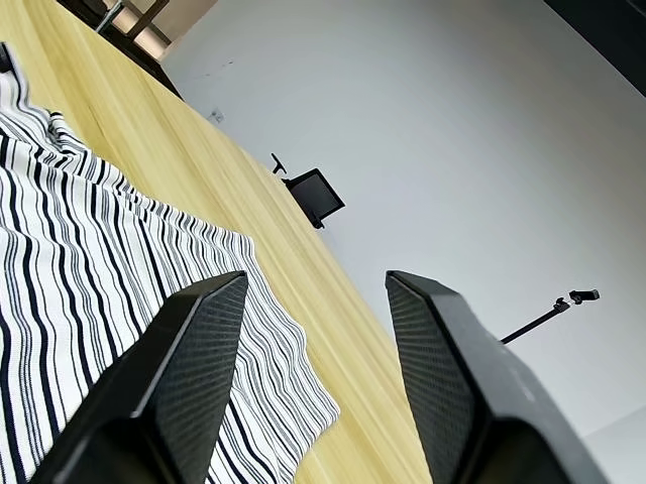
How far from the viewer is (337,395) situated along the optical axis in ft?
1.248

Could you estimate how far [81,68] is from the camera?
0.384 meters

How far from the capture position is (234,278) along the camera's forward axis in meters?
0.094

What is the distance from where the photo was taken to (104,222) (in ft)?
0.803

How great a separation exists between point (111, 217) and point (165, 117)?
1.154ft

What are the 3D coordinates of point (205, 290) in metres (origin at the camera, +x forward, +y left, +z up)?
(0.078, 0.029, -0.007)

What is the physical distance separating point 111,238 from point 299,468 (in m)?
0.237

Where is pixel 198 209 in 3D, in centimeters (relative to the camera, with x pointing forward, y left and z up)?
(40.7, 16.2, 7.0)

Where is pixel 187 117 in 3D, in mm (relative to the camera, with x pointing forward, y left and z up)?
(626, 271, 295)

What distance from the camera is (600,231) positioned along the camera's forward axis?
2.031 m

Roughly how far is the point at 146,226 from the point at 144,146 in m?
0.168

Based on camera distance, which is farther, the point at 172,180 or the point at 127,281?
the point at 172,180

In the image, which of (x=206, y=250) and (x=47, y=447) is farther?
(x=206, y=250)

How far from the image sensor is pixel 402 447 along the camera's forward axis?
0.444 metres

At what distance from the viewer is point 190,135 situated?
0.568m

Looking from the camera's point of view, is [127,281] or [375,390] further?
[375,390]

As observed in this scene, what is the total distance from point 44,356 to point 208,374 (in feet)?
0.445

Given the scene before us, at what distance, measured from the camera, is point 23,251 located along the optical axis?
0.175 m

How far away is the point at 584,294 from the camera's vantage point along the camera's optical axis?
979 mm

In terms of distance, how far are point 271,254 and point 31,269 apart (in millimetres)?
351

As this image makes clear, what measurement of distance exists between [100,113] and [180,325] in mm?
410

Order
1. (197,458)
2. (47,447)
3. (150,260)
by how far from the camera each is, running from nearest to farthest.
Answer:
(197,458) < (47,447) < (150,260)

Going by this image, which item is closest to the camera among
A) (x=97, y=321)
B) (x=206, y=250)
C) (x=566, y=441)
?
(x=566, y=441)
